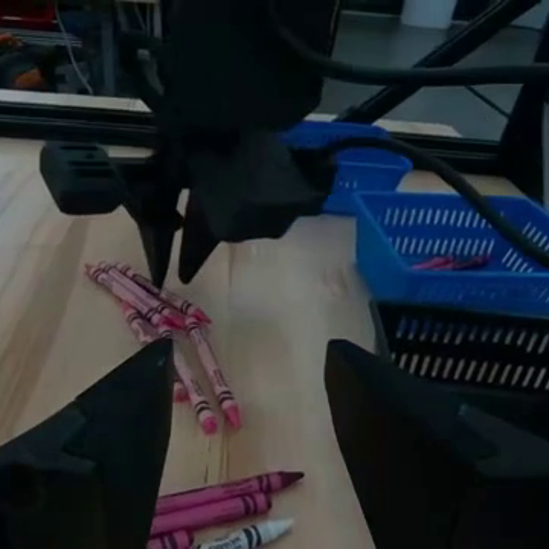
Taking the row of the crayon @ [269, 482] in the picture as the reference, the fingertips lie above it.
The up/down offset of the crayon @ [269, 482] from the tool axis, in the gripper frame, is 11.7 cm down.
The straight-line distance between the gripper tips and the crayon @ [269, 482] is 15.0 cm.
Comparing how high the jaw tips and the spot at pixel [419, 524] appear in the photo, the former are higher.
